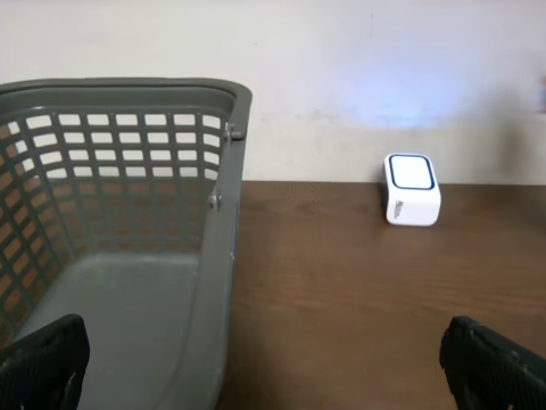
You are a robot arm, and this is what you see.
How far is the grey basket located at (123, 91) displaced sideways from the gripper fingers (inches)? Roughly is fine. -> 6 inches to the left.
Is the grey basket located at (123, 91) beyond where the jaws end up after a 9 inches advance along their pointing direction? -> Yes.
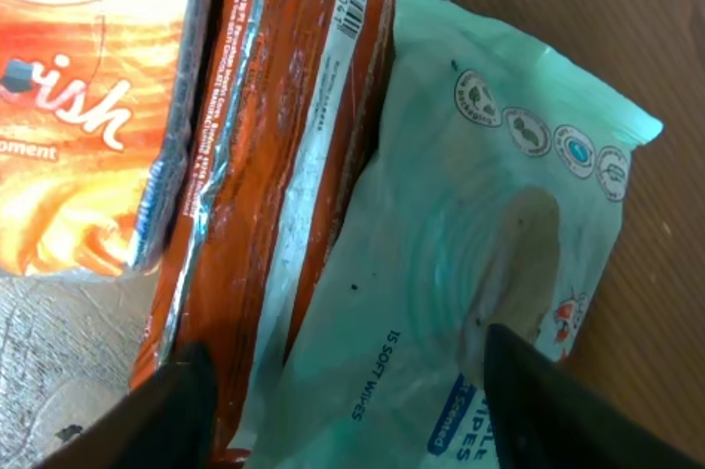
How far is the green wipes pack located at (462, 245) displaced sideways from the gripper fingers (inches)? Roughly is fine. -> 1 inch to the right.
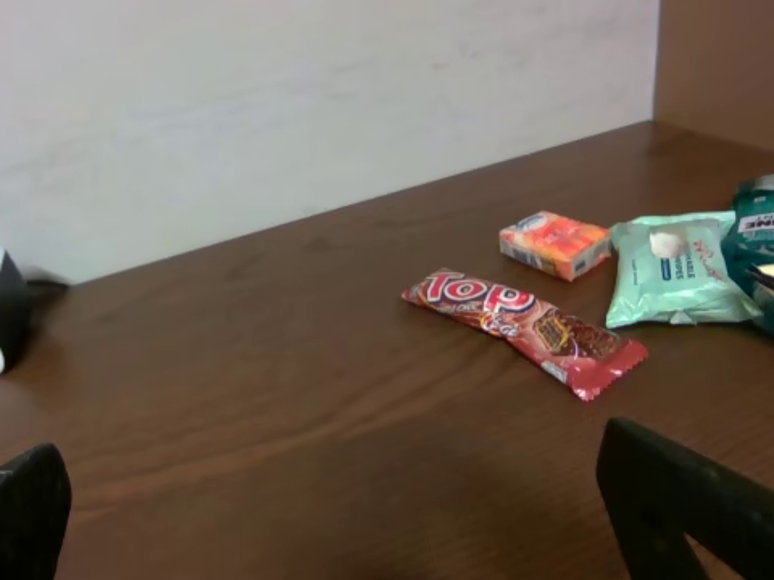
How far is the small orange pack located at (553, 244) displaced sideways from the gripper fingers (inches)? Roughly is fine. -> 7 inches to the right.
